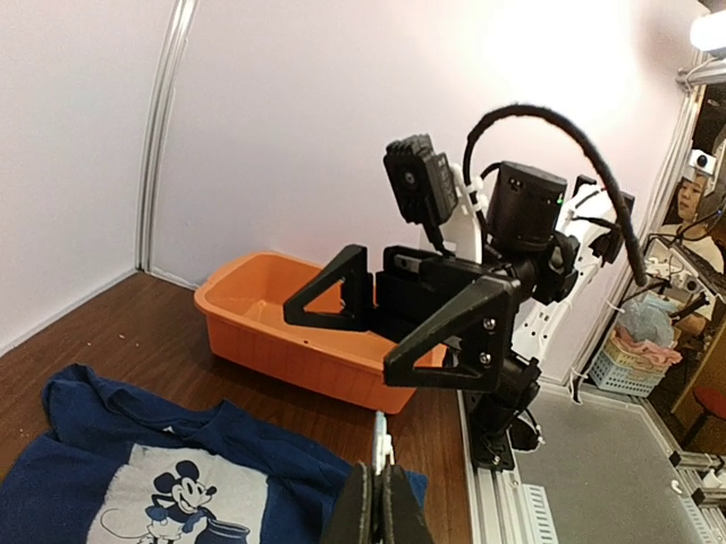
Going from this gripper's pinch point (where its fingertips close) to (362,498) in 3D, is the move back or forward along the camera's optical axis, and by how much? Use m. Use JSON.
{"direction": "back", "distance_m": 0.019}

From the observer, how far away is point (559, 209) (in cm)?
26.8

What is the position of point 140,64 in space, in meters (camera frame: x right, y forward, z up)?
(-0.449, 0.559, 0.423)

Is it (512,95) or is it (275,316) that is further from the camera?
(275,316)

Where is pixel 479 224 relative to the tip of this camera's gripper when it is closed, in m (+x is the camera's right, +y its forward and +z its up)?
(0.069, 0.152, 0.092)

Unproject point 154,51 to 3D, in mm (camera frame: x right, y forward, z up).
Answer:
(-437, 582, 465)

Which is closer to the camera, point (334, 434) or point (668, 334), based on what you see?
point (334, 434)

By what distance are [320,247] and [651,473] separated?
80.2 centimetres

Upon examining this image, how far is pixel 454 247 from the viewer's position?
25.3cm

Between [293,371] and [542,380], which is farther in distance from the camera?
[542,380]

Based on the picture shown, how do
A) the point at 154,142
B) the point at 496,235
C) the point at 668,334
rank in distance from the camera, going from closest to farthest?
1. the point at 496,235
2. the point at 154,142
3. the point at 668,334

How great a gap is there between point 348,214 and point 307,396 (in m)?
0.35

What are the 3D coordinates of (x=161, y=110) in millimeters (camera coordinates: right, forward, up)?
(-440, 657, 361)

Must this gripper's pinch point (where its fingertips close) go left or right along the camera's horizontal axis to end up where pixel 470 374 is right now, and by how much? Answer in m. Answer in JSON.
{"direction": "right", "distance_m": 0.054}

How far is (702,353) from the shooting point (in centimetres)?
218.4

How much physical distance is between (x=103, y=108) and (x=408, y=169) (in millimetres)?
630

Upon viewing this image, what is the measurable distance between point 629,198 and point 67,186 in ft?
2.87

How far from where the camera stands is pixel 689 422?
2.02m

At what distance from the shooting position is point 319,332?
72.7cm

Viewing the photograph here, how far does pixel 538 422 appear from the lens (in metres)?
0.63

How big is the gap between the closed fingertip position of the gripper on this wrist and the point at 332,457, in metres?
0.40

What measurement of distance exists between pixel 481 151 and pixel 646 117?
14.04 inches

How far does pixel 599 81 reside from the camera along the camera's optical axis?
0.56m

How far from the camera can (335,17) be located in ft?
1.92

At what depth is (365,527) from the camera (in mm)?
65

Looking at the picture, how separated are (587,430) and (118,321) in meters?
0.90

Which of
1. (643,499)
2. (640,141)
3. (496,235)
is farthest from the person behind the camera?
(640,141)
